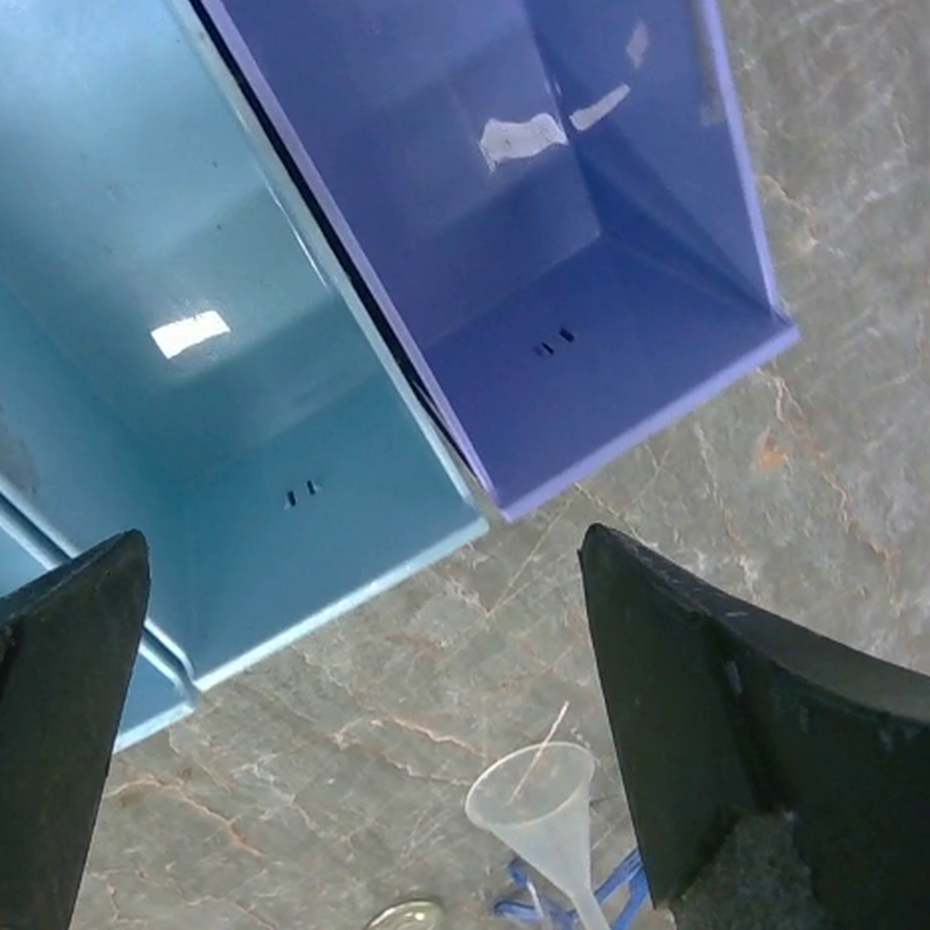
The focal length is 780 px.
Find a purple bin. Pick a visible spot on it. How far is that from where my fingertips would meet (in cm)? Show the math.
Where the fingertips would meet: at (363, 551), depth ~ 14.9 cm
Purple bin: at (513, 142), depth ~ 19.9 cm
Ahead = object depth - fingertip depth = 19.9 - 14.9 = 5.0 cm
Right of the fingertips ~ 3.8 cm
Down from the fingertips ~ -9.8 cm
Distance = sqrt(ahead**2 + right**2 + down**2) = sqrt(5.0**2 + 3.8**2 + (-9.8)**2) = 11.6 cm
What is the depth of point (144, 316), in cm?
19.9
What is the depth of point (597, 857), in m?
0.417
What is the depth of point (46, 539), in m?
0.147
